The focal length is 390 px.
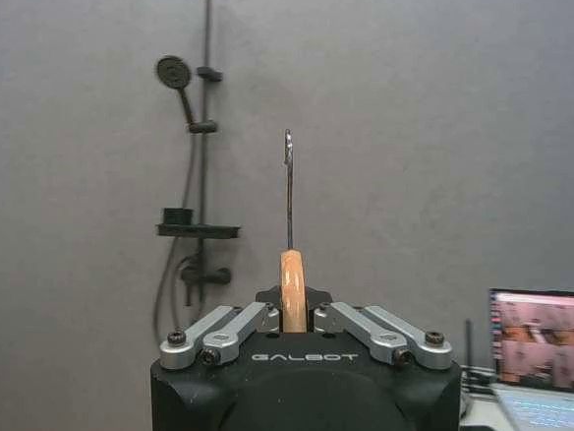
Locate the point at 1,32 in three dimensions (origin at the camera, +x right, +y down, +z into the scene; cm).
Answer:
(-131.1, -83.8, 169.8)

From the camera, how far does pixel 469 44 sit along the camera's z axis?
3.870ft

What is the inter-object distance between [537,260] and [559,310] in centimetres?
20.5

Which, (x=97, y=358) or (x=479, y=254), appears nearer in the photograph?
(x=479, y=254)

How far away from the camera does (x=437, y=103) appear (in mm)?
1206

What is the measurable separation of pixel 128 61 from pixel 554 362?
5.593ft

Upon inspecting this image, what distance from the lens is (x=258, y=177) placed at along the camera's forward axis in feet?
4.482

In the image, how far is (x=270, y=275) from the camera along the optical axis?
4.456 feet

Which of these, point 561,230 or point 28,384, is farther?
point 28,384

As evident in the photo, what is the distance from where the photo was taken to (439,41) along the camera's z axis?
47.30 inches

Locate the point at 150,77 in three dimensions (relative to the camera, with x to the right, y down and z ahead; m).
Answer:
(-0.532, -0.541, 1.477)

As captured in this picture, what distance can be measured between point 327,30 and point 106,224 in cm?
112.2

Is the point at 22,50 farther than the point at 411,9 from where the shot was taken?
Yes

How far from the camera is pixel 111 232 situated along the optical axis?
153.5 centimetres

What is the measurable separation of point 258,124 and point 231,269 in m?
0.528

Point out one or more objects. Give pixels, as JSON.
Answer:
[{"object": "light wooden hanger", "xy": [293, 277]}]

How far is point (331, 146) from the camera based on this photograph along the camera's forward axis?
1.296m

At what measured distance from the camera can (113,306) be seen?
1.536m
